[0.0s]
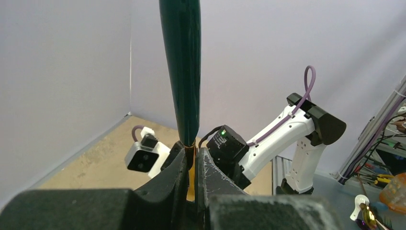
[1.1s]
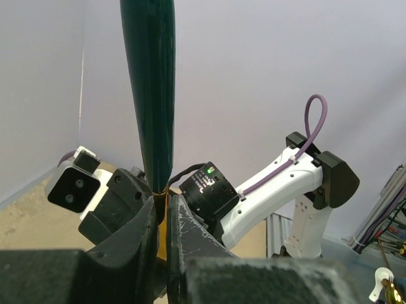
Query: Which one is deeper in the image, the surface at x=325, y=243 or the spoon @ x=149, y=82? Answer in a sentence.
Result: Between the spoon @ x=149, y=82 and the surface at x=325, y=243, the object deeper in the scene is the surface at x=325, y=243.
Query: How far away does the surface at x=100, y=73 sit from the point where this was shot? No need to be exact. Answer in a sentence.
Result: The range from the camera to the surface at x=100, y=73 is 0.87 m.
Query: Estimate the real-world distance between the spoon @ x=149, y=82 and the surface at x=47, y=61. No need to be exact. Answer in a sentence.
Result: The distance from the spoon @ x=149, y=82 to the surface at x=47, y=61 is 0.79 m.
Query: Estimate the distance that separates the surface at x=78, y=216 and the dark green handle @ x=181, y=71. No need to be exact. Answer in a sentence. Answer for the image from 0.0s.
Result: Measured in 3D, the distance from the surface at x=78, y=216 to the dark green handle @ x=181, y=71 is 0.06 m.
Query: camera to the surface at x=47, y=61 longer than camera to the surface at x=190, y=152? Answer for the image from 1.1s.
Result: No
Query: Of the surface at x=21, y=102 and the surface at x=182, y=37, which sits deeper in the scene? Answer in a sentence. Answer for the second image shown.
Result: For the surface at x=21, y=102 versus the surface at x=182, y=37, the deeper object is the surface at x=182, y=37.
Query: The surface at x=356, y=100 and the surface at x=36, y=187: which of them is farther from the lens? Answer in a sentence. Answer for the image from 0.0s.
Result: Out of the surface at x=356, y=100 and the surface at x=36, y=187, the one further from the camera is the surface at x=356, y=100.
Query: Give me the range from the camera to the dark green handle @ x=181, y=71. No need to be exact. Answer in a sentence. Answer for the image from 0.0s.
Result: From where the picture was taken, the dark green handle @ x=181, y=71 is about 0.08 m away.
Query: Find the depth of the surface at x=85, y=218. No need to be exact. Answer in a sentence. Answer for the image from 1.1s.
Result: The surface at x=85, y=218 lies at roughly 0.25 m from the camera.
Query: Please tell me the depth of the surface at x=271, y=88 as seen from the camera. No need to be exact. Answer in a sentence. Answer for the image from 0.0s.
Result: In camera coordinates, the surface at x=271, y=88 has a depth of 0.81 m.
